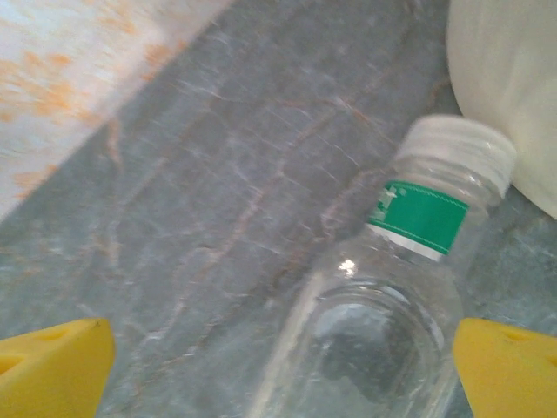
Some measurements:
Point x=91, y=232 lies at roughly 8.8 in from the camera.
Relative to point x=511, y=220, point x=328, y=58 is further back by 1.7 in.
In the depth comparison of point x=148, y=378 and point x=14, y=158, the closer one is point x=148, y=378.
Point x=117, y=372 appears at a camera distance of 7.8 in.
Point x=130, y=157 sits 8.8 in from the camera.
